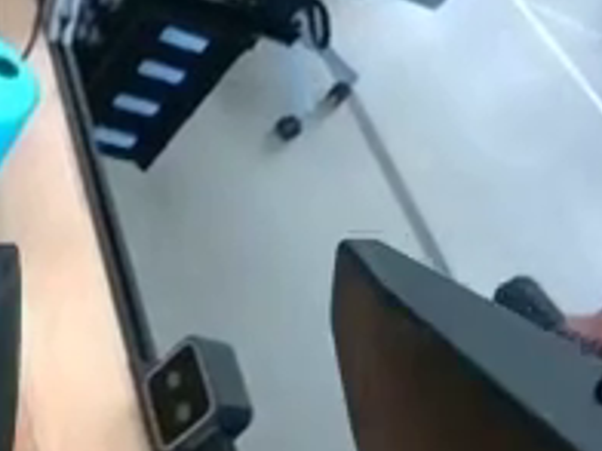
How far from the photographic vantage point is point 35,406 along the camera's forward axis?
0.479 metres

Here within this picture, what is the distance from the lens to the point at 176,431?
494 millimetres

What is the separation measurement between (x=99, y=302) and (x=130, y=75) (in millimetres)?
374

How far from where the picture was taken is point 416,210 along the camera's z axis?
2848 mm

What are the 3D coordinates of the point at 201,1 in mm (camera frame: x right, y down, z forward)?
(-87, -196, 858)

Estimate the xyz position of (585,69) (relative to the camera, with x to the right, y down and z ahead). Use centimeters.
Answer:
(122.3, -70.7, 467.5)

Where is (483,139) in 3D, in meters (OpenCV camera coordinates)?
(0.584, -0.295, 3.474)

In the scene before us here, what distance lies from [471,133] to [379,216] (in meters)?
0.860

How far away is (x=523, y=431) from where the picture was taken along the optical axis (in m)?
0.075

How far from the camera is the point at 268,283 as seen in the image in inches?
86.45

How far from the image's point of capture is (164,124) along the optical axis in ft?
3.081

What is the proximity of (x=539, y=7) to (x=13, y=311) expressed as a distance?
16.732 ft

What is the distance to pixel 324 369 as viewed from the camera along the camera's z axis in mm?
2124

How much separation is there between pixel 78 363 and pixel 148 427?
1.90 inches

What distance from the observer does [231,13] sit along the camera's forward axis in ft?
2.887

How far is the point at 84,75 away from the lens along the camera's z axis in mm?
864
